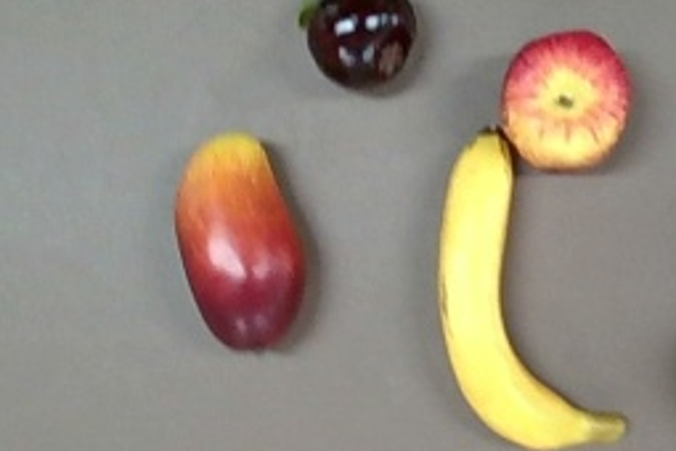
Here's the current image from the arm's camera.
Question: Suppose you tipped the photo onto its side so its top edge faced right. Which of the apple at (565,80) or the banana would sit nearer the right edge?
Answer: the apple

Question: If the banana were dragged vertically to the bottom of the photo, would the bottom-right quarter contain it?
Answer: yes

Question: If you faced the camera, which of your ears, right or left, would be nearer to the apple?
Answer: left

